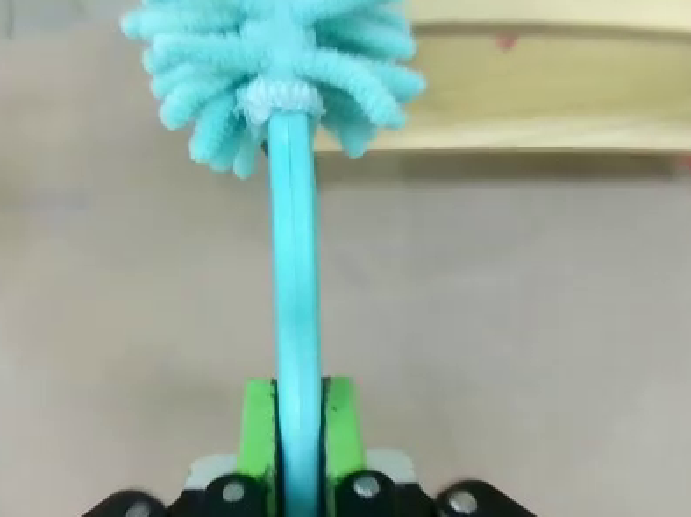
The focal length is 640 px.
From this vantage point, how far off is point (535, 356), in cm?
It's about 55.6 centimeters away.

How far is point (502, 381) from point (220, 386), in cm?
About 25.9 centimeters apart.

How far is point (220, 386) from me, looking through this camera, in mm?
Maybe 570 millimeters.

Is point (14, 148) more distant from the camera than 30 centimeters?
Yes.

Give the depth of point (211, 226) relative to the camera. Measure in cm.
58.5 centimeters, roughly.

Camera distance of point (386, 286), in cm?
Roughly 57.0 centimeters from the viewpoint.

